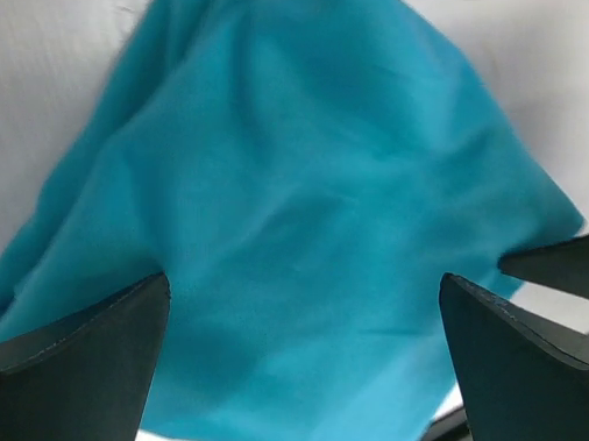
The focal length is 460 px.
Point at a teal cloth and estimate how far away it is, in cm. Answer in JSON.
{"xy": [290, 149], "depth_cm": 16.1}
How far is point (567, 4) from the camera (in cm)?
22.3
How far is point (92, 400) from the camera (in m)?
0.098
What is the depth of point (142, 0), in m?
0.144
